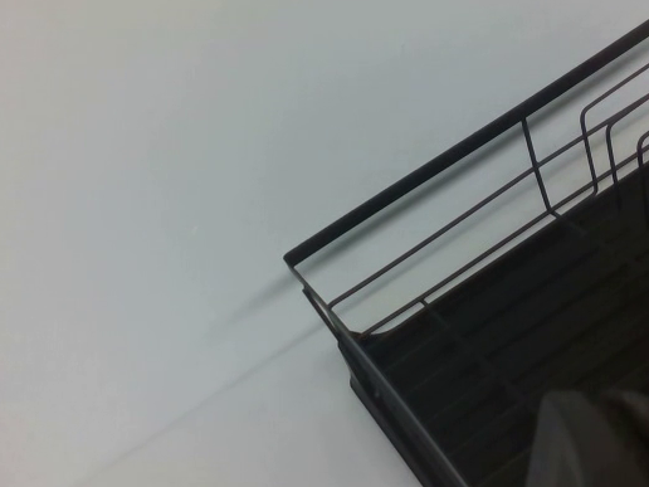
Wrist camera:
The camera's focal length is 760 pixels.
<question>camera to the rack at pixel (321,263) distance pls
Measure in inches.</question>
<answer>21.4 inches</answer>
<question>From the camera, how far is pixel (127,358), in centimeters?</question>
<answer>52.8 centimeters</answer>
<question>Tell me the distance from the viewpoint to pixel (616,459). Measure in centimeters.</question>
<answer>9.1 centimeters</answer>
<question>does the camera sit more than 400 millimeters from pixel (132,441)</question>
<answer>yes</answer>
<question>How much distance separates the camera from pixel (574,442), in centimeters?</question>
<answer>9.6 centimeters</answer>
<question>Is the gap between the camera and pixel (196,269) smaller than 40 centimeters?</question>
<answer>no</answer>
